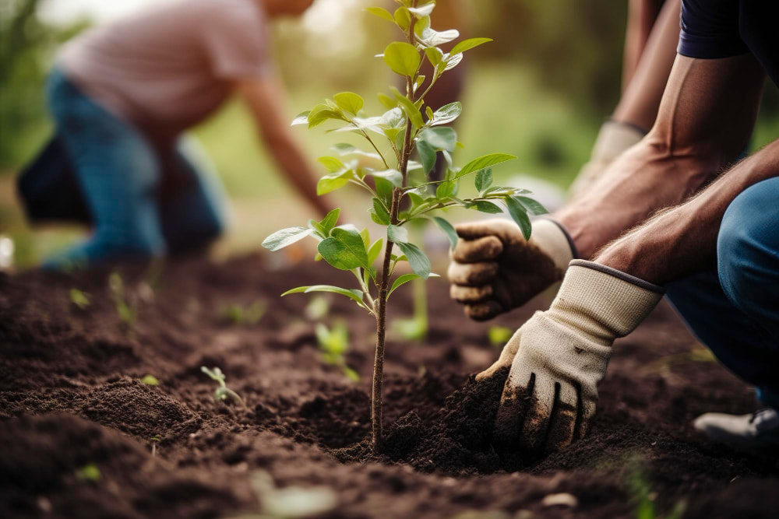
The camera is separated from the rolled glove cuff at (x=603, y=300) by 831 mm.
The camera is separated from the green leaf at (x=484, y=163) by 793 mm.
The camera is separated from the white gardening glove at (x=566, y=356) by 837 mm.
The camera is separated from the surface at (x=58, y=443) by 698 mm.
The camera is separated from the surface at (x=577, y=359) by 841 mm.
